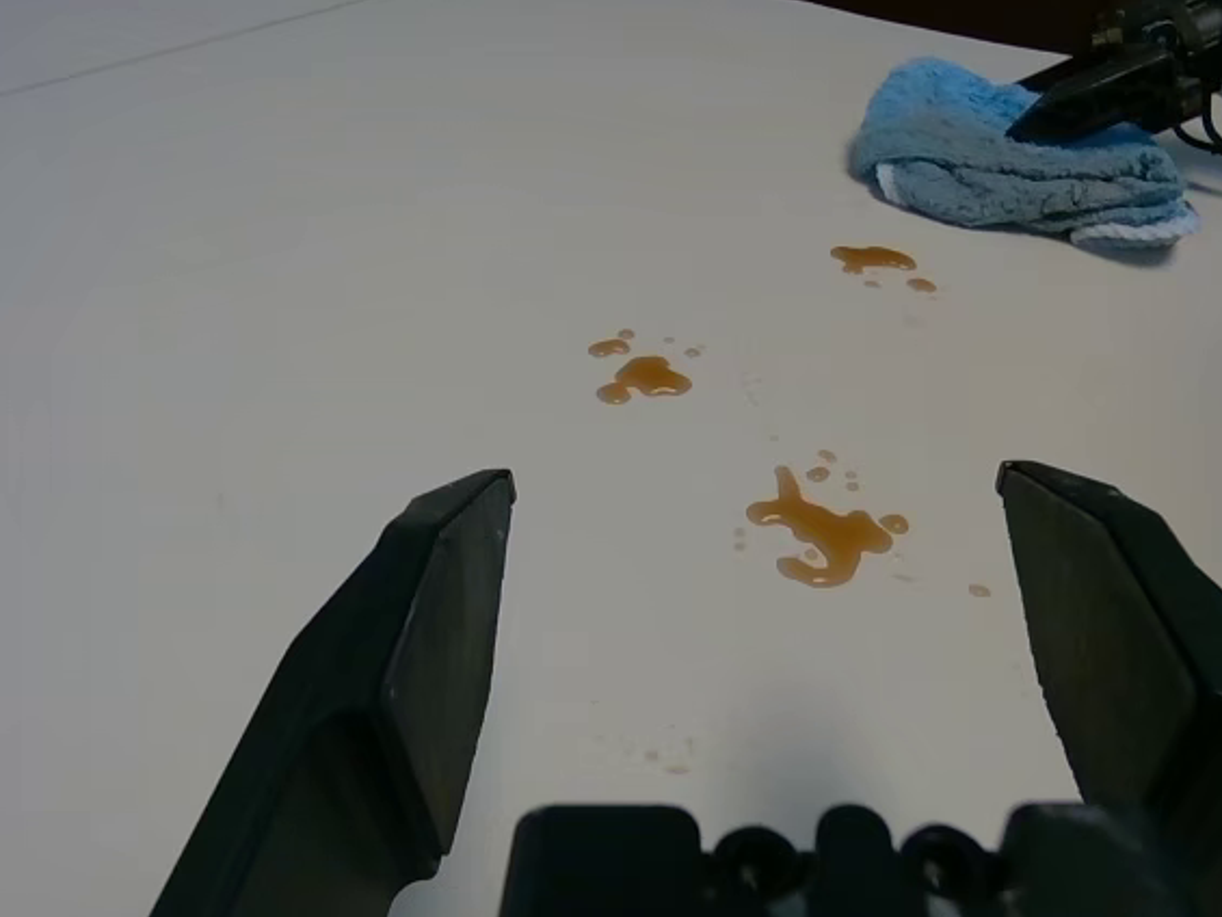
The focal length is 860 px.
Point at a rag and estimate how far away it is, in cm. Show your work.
Location: (931, 145)
Edges: (865, 115), (1200, 226)
Size in pixels = sqrt((1200 - 865)**2 + (226 - 115)**2) = 353 px
True size ~ 17.4 cm
Depth = focal length * true size / size in pixels = 860 * 17.4 / 353 = 42.4 cm
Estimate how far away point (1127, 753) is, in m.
0.086
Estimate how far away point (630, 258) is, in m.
0.355
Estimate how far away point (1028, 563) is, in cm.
11.2
